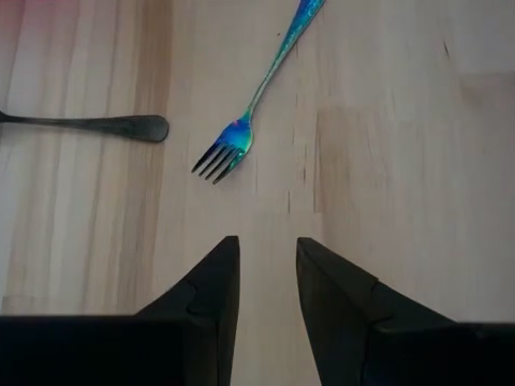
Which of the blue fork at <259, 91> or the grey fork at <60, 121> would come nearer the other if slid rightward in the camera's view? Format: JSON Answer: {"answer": "the grey fork"}
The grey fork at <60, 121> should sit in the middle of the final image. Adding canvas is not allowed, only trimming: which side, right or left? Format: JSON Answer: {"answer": "right"}
